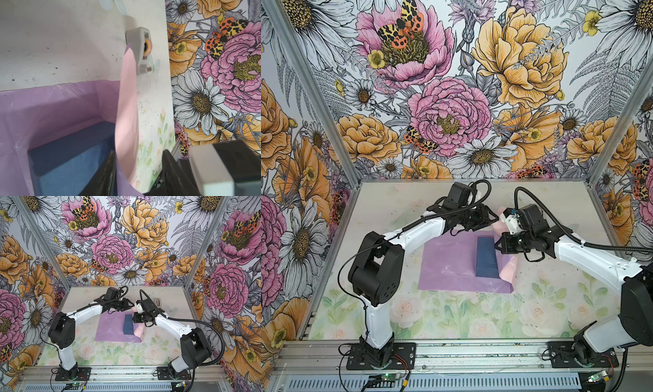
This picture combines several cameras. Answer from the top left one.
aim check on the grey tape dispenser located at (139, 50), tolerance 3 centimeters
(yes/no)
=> No.
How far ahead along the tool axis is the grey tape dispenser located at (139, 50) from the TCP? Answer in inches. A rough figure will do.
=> 10
